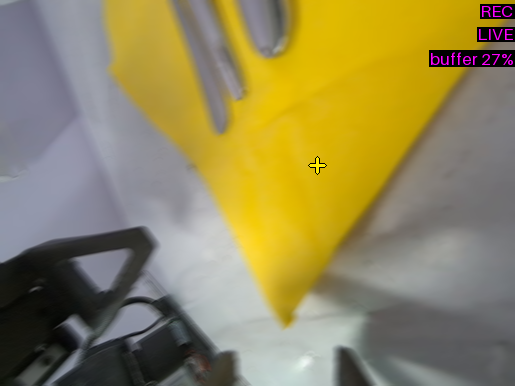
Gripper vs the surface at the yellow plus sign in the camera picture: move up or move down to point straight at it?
Up
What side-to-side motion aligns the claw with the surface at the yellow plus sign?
Right: 11 mm
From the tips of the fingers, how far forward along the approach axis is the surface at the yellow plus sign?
10 mm
